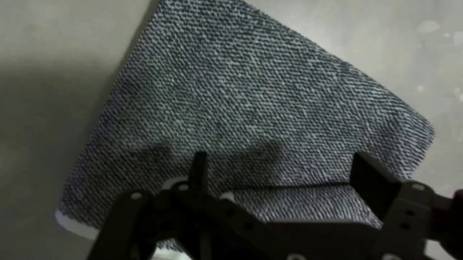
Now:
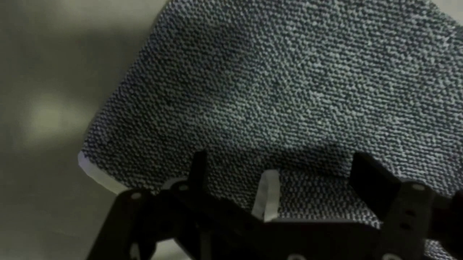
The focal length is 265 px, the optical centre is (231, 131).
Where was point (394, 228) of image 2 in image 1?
on the gripper
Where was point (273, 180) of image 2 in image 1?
hidden
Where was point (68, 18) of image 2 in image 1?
[22, 100]
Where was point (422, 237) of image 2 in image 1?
on the gripper
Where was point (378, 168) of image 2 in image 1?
on the gripper
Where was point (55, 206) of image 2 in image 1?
out of view
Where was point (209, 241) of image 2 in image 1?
on the gripper
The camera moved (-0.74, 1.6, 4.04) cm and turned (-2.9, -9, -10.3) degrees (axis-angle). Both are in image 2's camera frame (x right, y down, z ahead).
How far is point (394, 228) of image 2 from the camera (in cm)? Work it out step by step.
In image 1: it moves with the camera, so can't triangulate
Depth ≈ 8.3 cm
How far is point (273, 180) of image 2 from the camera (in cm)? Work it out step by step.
In image 1: hidden, so can't triangulate
Depth ≈ 16.6 cm
